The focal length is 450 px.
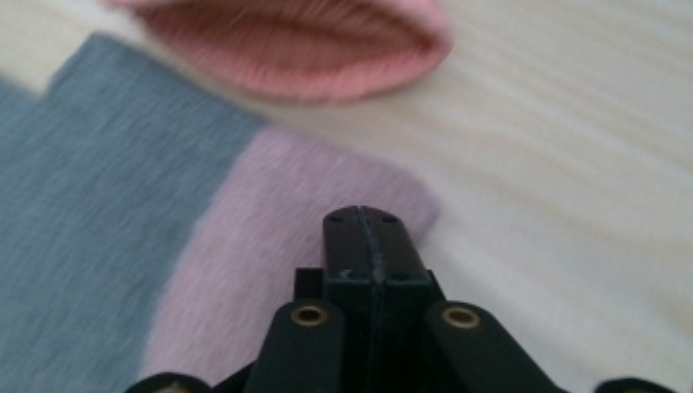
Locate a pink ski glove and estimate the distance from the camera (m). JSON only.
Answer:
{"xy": [282, 19], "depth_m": 0.135}

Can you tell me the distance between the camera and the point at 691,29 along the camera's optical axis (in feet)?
0.586

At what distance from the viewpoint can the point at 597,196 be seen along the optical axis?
0.482 feet

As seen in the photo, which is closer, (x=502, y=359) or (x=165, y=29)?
(x=502, y=359)

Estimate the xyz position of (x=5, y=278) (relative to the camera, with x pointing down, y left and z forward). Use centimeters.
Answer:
(2.3, 9.5, 11.6)

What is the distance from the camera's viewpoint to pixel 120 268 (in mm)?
121

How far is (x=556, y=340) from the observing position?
12.7cm

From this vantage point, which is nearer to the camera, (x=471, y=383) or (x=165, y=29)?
(x=471, y=383)

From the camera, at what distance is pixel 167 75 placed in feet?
0.482

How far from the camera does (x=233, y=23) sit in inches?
5.39

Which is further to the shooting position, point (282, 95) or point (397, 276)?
point (282, 95)

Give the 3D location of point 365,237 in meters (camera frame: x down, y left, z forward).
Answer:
(0.008, -0.004, 0.091)

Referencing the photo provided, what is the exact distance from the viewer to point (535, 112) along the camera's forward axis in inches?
6.18

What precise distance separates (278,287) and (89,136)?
0.076 metres

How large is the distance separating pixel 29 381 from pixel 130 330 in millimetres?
27

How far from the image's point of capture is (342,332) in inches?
2.60

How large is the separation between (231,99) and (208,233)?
47 mm

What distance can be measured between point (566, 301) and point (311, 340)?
0.318 feet
